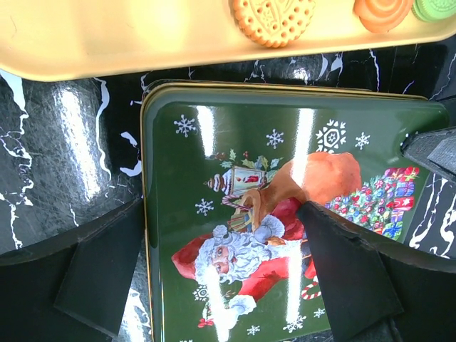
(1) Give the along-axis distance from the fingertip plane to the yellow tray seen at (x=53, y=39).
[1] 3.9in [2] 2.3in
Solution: 2
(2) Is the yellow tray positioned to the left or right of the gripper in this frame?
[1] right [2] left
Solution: 2
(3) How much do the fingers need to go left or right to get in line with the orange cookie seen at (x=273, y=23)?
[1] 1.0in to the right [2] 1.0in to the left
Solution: 1
